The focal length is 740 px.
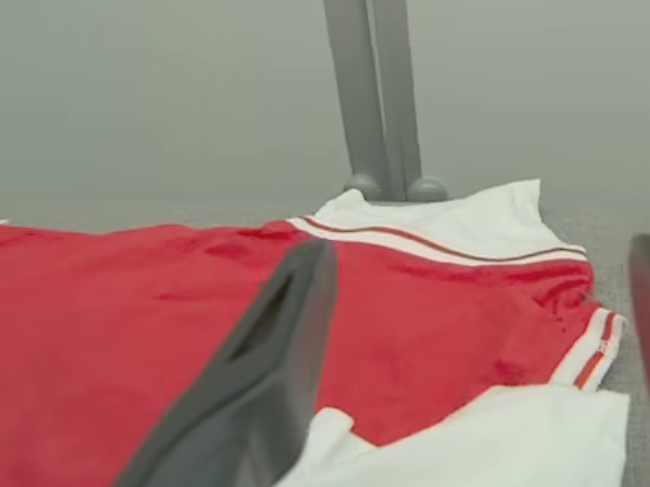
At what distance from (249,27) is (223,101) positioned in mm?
85

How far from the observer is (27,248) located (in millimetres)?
443

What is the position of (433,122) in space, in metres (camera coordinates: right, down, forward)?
(0.105, -0.115, 0.702)

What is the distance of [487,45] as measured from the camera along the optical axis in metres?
0.645

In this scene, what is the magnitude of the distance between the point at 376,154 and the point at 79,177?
1.123ft

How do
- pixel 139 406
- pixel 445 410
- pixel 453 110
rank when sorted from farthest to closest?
pixel 453 110 → pixel 139 406 → pixel 445 410

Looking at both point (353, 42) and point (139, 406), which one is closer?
point (139, 406)

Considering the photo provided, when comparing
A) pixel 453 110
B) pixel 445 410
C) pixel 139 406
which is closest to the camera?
pixel 445 410

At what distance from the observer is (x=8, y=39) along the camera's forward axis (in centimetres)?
80.6

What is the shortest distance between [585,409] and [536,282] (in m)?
0.126

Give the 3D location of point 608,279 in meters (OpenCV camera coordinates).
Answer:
(0.133, 0.018, 0.333)

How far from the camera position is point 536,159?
0.686 meters

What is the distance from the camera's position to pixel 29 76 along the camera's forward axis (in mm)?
822

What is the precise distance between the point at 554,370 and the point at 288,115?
535 millimetres

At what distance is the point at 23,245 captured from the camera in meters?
0.444

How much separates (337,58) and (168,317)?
419mm

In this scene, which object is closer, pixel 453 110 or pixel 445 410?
pixel 445 410

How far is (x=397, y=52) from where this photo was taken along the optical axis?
0.677 metres

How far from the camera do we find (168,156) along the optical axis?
2.698ft

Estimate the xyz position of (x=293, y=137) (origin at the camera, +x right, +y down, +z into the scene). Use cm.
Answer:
(-2.9, -10.7, 76.7)

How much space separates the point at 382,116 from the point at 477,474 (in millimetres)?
553

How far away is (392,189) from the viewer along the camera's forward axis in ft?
2.495
